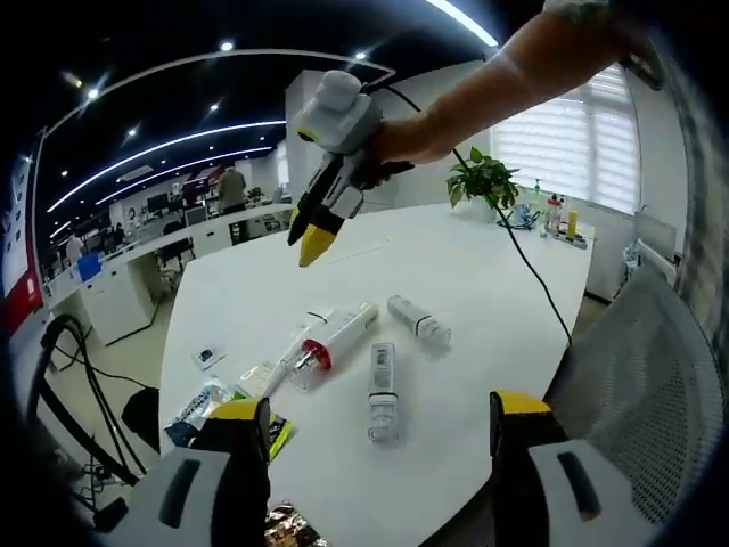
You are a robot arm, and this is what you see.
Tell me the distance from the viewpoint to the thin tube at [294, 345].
The depth is 31.7cm.
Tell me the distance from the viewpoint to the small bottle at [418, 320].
The depth is 33.5cm.
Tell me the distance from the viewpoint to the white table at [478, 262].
The depth is 57.6cm.
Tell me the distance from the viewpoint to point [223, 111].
The depth is 273.5cm.
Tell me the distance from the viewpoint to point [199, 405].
The depth is 21.4cm.
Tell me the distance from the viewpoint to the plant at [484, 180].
The depth is 95.8cm.
